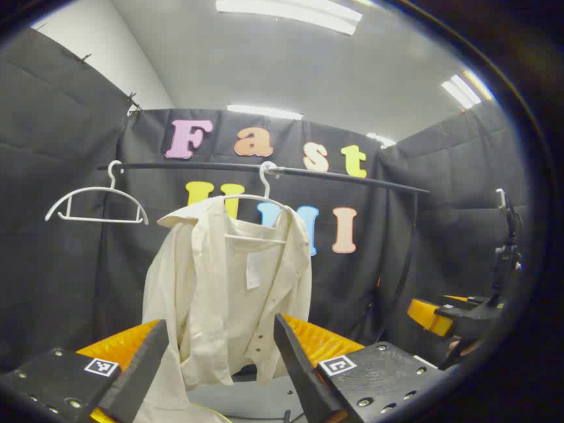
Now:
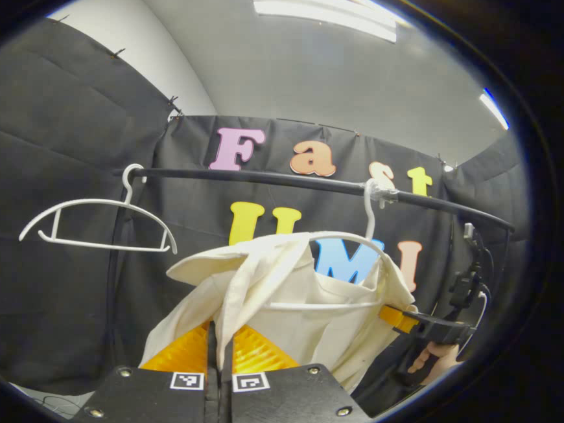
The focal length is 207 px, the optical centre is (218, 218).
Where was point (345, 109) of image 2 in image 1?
[293, 93]
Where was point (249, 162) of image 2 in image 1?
[199, 148]
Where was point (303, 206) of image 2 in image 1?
[246, 182]
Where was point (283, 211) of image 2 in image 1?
[229, 187]
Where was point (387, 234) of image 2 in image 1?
[320, 202]
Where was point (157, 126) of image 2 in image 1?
[119, 121]
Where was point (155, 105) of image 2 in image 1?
[116, 102]
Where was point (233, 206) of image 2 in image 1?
[188, 185]
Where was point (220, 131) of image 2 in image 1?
[174, 122]
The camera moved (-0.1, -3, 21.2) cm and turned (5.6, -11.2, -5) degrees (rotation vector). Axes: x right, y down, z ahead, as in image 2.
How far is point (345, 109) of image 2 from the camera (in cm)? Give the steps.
Same point in image 1: (293, 93)
Lens distortion: too large to triangulate
Depth ~ 178.9 cm
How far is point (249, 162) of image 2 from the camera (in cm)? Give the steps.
Same point in image 1: (199, 148)
Lens distortion: too large to triangulate
Depth ~ 106.5 cm
